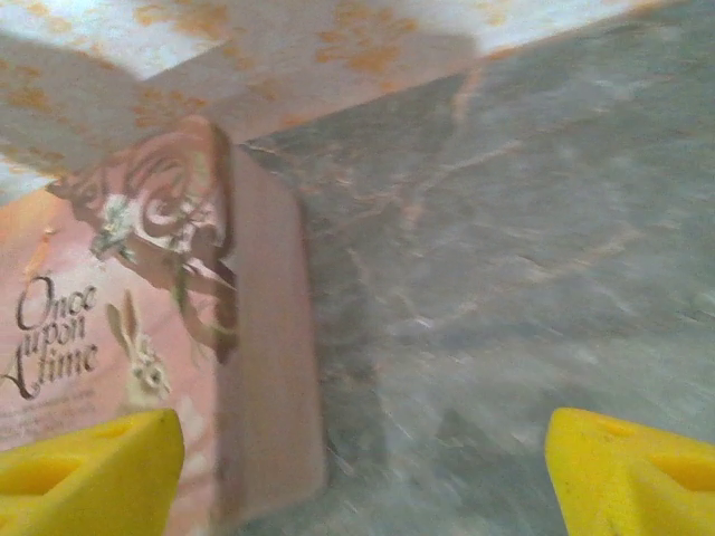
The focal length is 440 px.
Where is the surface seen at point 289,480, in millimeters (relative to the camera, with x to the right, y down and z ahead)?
(-30, 91, 183)

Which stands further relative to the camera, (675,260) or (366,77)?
(366,77)

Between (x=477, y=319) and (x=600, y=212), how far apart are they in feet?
0.247

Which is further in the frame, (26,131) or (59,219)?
(26,131)

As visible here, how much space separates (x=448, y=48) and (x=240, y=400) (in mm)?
215

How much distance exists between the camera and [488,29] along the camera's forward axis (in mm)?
234

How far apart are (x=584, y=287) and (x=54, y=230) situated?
260mm

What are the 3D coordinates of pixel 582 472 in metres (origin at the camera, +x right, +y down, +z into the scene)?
(0.039, 0.037, 0.077)

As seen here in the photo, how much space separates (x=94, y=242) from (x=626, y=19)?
0.289 meters

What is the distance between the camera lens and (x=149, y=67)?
0.254 metres

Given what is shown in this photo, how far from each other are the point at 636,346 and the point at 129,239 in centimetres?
22.4

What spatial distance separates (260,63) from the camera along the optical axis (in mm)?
252

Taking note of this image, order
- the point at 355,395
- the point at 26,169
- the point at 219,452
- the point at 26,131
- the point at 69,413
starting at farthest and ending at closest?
the point at 26,169
the point at 26,131
the point at 355,395
the point at 69,413
the point at 219,452

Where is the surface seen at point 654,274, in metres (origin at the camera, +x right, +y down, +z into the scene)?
(0.125, 0.004, 0.186)

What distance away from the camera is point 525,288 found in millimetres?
204

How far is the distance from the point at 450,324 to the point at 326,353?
0.068 m

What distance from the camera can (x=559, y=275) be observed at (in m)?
0.200

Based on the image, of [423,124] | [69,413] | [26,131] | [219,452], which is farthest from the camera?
[26,131]

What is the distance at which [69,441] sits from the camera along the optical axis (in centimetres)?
7.3

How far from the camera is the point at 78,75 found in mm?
258

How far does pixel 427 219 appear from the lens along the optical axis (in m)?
0.235

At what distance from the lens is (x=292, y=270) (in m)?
0.235

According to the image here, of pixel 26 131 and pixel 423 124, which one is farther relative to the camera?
pixel 26 131
